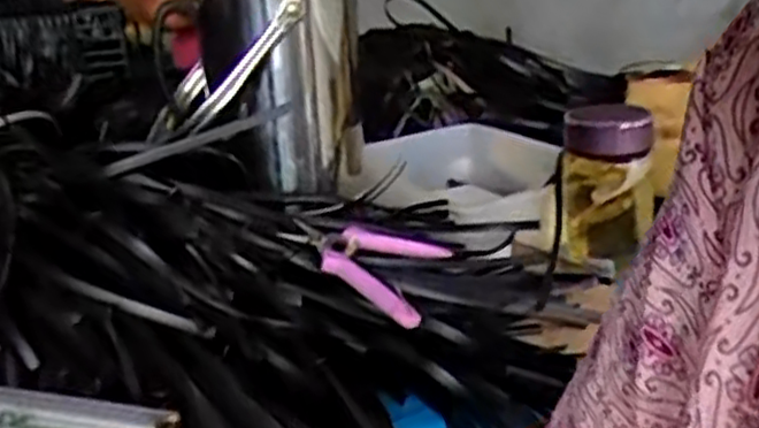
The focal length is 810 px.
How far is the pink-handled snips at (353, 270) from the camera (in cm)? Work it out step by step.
Endpoints: (279, 235), (453, 255)
True size: about 14.2 cm
Apparent size = sqrt((453 - 279)^2 + (255 - 235)^2) = 175 px
Depth = focal length * true size / apparent size = 810 * 14.2 / 175 = 65.7 cm
